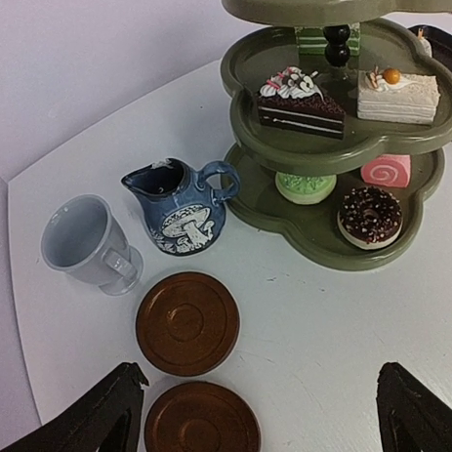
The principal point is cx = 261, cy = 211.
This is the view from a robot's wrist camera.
Operator: If the gripper had to move its fingertip point to the white cake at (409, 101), what x, y, z displacement in millimeters along the camera axes (x forward, y right, z down) would that be?
Robot: (140, 115, -140)
Operator: With x forward, y right, z down as the camera axes, give the position of the doughnut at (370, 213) relative to the gripper's fingertips in millimeters.
Robot: (233, 110, -52)
